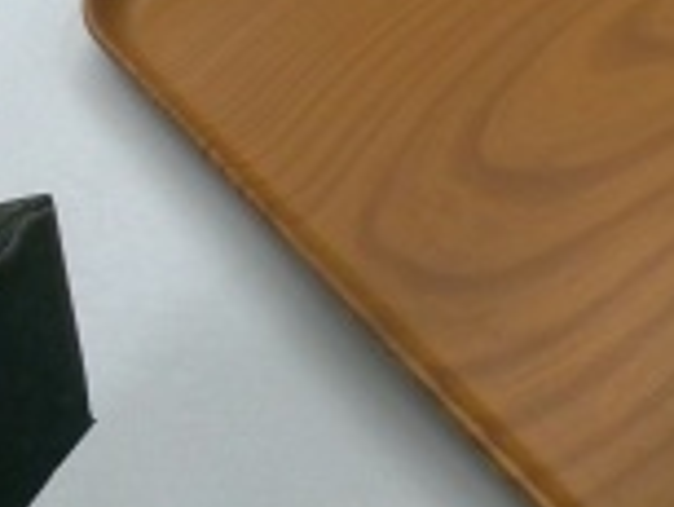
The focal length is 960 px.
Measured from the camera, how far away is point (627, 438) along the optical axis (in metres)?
0.170

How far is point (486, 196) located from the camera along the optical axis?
0.209 m

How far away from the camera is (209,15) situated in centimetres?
26.1

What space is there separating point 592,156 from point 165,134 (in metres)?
0.103

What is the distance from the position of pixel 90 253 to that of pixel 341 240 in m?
0.058

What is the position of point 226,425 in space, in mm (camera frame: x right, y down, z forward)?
(-21, 33, 190)

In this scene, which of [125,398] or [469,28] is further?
[469,28]

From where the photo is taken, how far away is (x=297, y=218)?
0.701 feet

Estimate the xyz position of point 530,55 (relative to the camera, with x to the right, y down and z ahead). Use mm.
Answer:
(48, -49, 232)

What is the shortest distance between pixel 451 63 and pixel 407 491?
10.9 centimetres

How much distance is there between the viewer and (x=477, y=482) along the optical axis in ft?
0.567

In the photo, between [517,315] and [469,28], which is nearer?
[517,315]

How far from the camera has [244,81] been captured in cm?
24.3

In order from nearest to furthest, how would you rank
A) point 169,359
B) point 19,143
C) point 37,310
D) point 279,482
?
point 37,310 → point 279,482 → point 169,359 → point 19,143

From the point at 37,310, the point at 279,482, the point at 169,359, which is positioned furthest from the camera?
the point at 169,359

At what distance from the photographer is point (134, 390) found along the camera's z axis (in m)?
0.199

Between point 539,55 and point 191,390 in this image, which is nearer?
point 191,390

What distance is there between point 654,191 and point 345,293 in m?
0.071

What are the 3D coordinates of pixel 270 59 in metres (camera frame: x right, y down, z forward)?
(-0.016, -0.049, 0.246)

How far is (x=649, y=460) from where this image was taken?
0.167 metres

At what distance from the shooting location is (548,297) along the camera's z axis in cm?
19.1

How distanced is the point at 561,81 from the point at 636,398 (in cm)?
8.5

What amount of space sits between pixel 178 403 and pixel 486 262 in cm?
6.8
